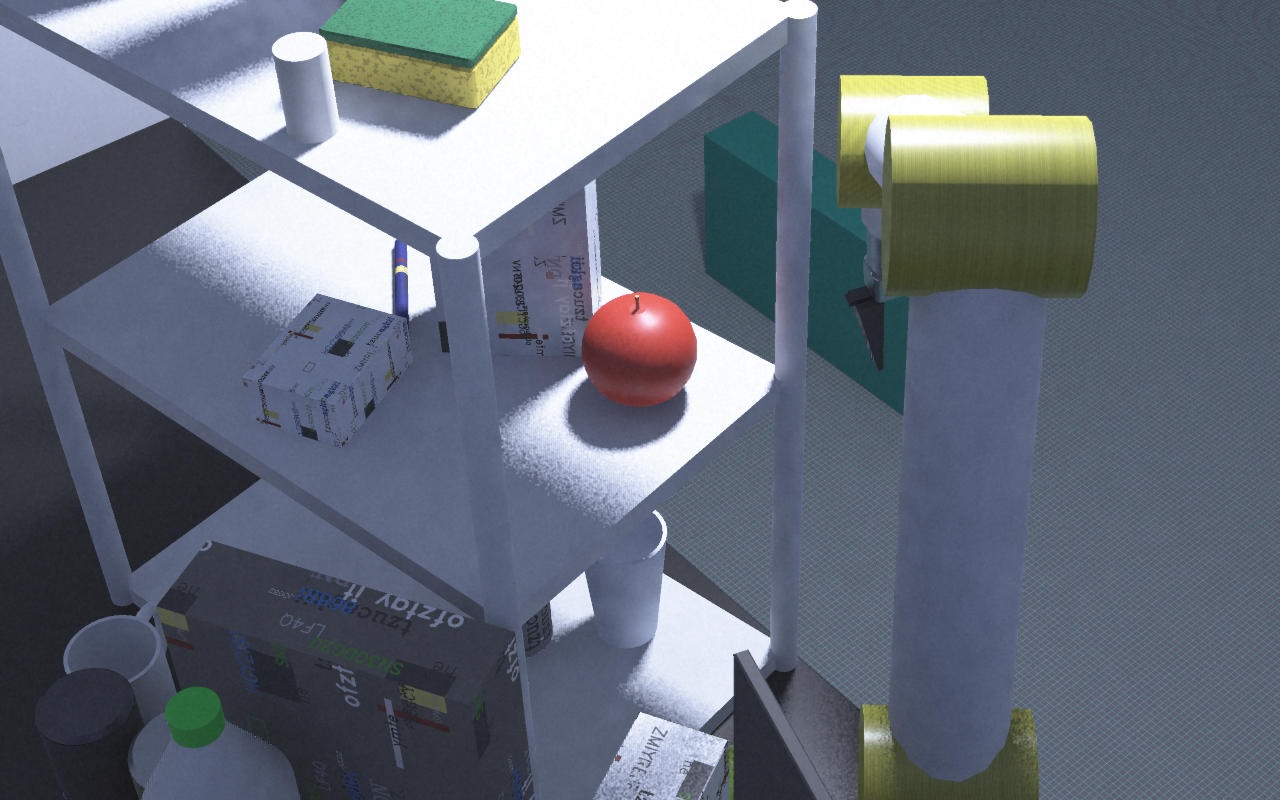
**Question:** i need the depth for the cup at (629, 585)
Give it in meters.
**Answer:** About 1.4 m.

**Question:** What's the camera depth reading for the pen at (401, 280)? Give it in meters.
**Answer:** About 1.4 m.

**Question:** Which is farther away in this picture, the surface at (840, 525) or the surface at (454, 653)?
**Answer:** The surface at (840, 525).

**Question:** Checking: how far is the can at (90, 733) from my camera right now? Give it in meters.
**Answer:** About 1.3 m.

**Question:** How far back from the lens is the box at (328, 370)? Give it in meters.
**Answer:** About 1.2 m.

**Question:** From where the camera stands, is the surface at (544, 283) or the surface at (741, 249) closer?
**Answer:** The surface at (544, 283).

**Question:** Give me the range from the camera to the surface at (394, 660). Give it in meters.
**Answer:** About 1.1 m.

